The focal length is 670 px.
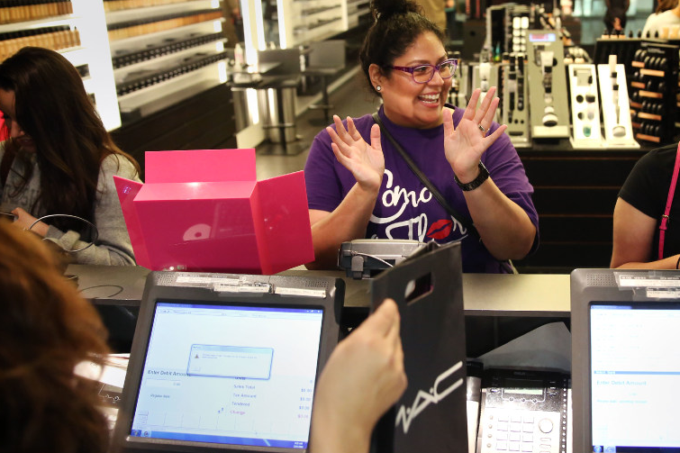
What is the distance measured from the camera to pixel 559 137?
423 cm

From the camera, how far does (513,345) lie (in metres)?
1.53

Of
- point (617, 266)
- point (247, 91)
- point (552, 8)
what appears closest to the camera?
point (617, 266)

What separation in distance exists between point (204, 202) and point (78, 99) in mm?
1172

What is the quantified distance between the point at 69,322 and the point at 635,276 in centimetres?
97

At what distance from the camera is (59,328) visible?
843 mm

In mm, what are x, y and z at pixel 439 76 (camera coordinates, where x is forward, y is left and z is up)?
(2137, -319, 479)

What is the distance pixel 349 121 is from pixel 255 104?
7.21 metres

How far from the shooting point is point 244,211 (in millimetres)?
1458

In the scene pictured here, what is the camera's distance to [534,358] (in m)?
1.49

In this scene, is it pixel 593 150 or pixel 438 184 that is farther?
pixel 593 150

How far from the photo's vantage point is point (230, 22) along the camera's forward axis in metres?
8.78

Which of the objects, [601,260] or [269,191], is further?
[601,260]

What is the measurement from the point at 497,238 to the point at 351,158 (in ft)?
1.64

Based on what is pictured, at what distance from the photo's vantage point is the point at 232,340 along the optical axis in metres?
1.37

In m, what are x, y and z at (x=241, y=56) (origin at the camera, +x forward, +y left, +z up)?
(8.31, 1.18, 2.07)

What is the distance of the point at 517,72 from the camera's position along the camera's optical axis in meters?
4.69

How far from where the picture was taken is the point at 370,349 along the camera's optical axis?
2.91 feet

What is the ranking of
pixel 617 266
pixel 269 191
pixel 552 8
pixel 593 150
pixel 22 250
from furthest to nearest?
pixel 552 8 → pixel 593 150 → pixel 617 266 → pixel 269 191 → pixel 22 250

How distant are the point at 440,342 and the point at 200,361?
54 centimetres

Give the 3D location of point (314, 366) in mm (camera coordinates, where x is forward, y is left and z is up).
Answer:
(1326, 49, -276)

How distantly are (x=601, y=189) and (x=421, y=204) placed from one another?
2.53m

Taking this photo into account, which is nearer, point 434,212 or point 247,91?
point 434,212
